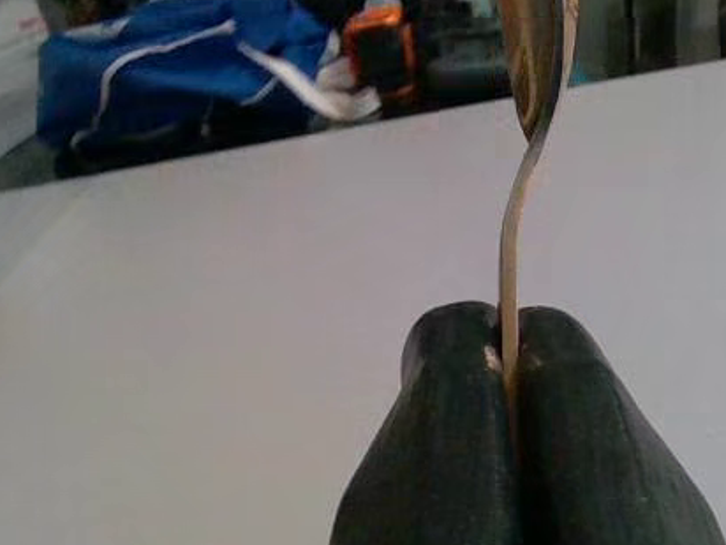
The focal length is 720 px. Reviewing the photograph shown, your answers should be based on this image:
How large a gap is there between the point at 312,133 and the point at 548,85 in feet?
2.15

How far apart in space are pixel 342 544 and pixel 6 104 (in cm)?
88.7

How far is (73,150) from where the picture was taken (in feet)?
2.57

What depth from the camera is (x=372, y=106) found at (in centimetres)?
72.1

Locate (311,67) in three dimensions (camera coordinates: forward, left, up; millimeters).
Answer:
(788, 55, 221)

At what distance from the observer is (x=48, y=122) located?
772mm

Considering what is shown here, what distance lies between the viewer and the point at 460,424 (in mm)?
66

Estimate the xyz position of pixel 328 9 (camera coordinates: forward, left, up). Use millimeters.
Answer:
(899, 41, 326)

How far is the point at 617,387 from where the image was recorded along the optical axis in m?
0.07

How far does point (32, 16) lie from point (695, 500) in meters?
1.02

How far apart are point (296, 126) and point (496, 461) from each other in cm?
70.8

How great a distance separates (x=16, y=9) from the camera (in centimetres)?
90.1

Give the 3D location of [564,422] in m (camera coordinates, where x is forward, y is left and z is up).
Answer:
(0.066, -0.019, -0.014)

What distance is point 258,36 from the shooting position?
74.2 cm

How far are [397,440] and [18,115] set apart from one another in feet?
2.95

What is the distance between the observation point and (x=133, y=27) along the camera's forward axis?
0.74m

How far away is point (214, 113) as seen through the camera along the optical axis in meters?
0.74
